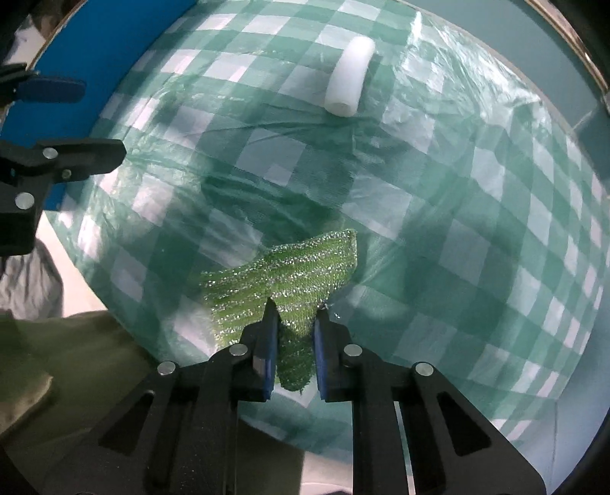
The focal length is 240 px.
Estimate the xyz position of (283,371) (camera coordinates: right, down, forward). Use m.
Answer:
(-0.006, 0.064, 0.109)

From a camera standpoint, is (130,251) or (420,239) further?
(130,251)

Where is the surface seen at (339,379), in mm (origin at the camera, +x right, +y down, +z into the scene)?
(14, 43, 67)

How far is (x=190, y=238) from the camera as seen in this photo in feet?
0.441

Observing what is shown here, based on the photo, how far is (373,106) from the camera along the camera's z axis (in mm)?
121

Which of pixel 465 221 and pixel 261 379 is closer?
pixel 261 379

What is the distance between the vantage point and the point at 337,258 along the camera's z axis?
0.109 meters

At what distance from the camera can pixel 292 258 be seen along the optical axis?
0.372 ft

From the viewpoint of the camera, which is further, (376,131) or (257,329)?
(376,131)

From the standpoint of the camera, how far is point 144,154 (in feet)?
0.461

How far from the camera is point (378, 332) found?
0.396ft

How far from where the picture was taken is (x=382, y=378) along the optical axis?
0.062 m

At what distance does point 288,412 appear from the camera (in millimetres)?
126

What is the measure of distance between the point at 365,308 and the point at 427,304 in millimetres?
38

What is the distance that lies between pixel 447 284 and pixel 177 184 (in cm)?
17.8

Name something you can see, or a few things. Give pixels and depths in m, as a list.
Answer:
- sparkly scrubbing cloth (290,278): 0.111 m
- green-and-white checked plastic cloth (439,213): 0.116 m
- foam roll (349,78): 0.122 m

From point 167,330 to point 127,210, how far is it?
0.304ft

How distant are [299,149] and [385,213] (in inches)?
2.37
